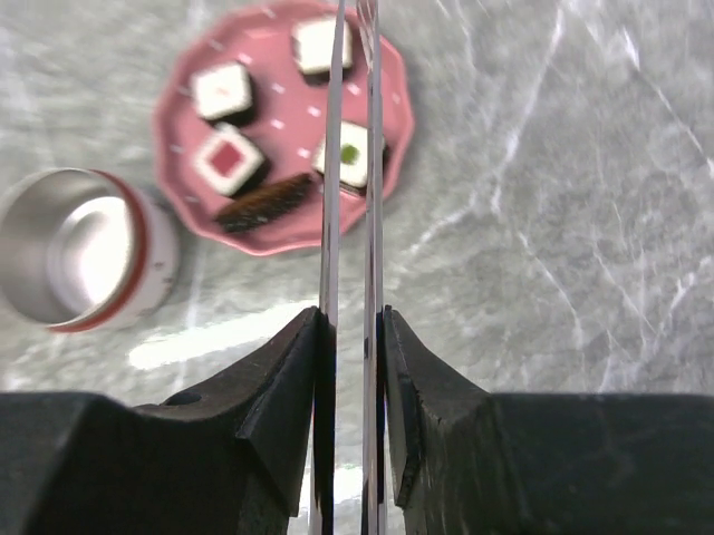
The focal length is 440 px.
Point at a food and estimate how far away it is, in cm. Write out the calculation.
Location: (229, 162)
Edge pixels: (206, 139), (253, 186)
Span in pixels = √((253 - 206)² + (186 - 139)²) = 66 px
True span ≈ 4.7 cm
Distance from the camera = focal length · true span / span in pixels = 440 · 4.7 / 66 = 31.3 cm
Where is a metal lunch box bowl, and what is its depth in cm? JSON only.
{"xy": [90, 245], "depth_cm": 34.4}
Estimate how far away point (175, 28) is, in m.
0.369
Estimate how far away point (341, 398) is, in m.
0.304
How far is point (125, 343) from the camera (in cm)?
33.6
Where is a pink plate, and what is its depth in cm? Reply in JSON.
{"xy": [251, 36], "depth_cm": 34.2}
